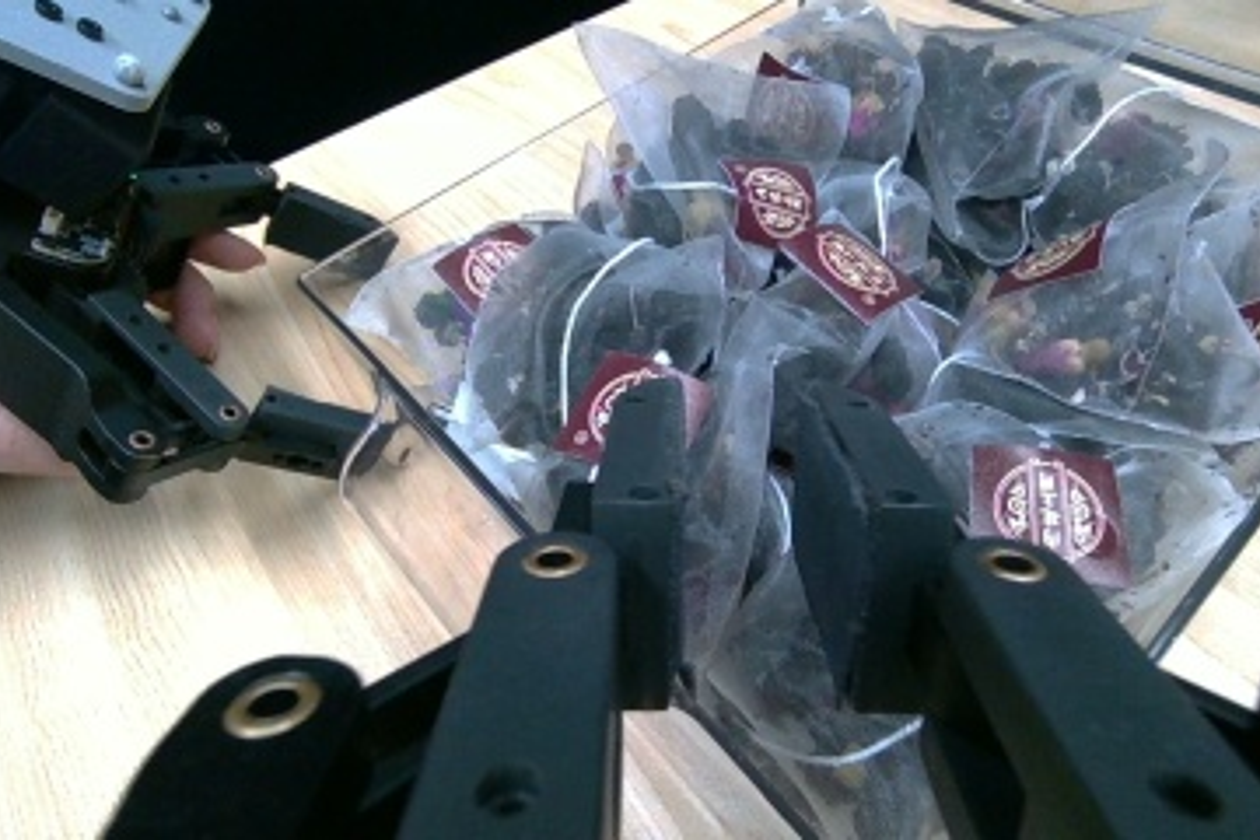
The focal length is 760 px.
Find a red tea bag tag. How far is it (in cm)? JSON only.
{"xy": [1048, 498], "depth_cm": 10.8}
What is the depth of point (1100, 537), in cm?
10.4
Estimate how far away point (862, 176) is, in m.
0.150
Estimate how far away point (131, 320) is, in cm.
19.0
